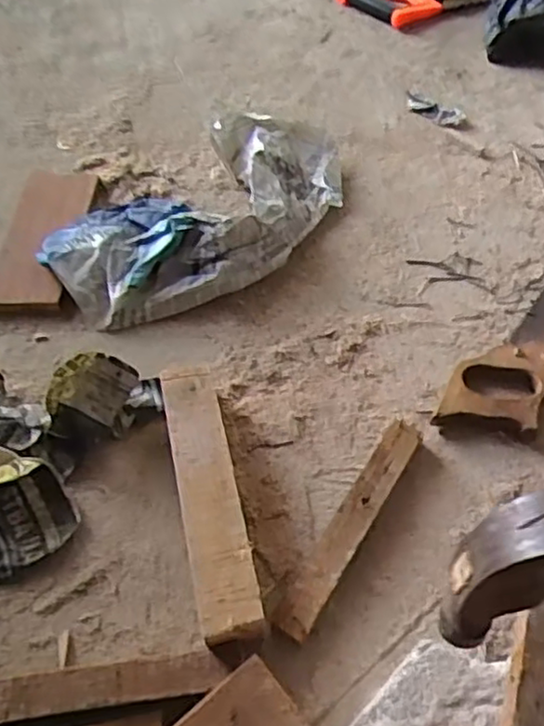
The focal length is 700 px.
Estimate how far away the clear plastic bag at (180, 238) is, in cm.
78.8
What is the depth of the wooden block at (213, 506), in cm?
58.1
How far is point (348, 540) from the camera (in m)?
0.58
